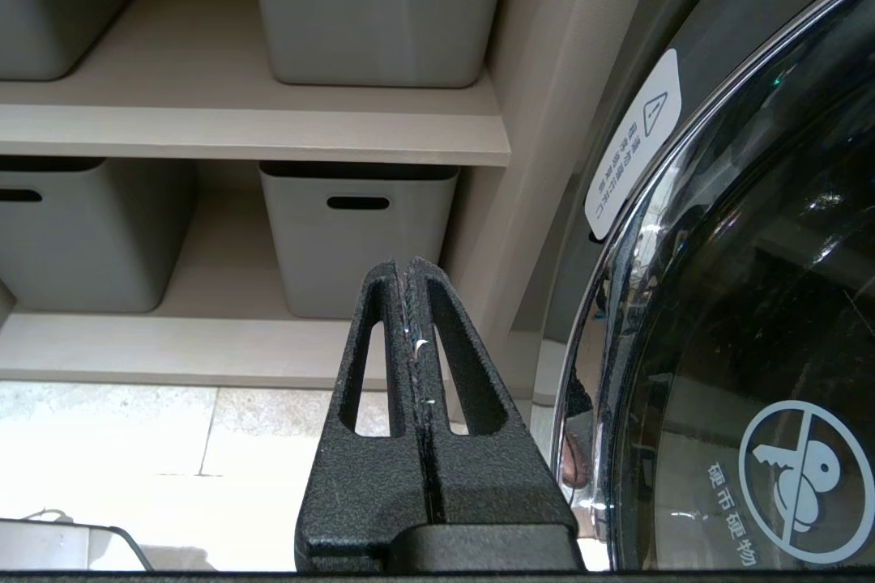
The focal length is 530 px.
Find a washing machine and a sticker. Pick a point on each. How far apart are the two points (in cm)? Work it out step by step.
Washing machine: pixel (716, 422), depth: about 22.3 cm
Sticker: pixel (644, 130), depth: about 26.3 cm
Offset across the image: about 13.6 cm
Depth offset = 26.3 - 22.3 = 4.0 cm
Straight-line distance = sqrt(offset across the image^2 + depth offset^2) = sqrt(13.6^2 + 4.0^2) = 14.2 cm
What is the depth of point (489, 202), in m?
0.575
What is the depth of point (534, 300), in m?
0.437
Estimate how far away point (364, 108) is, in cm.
54.9
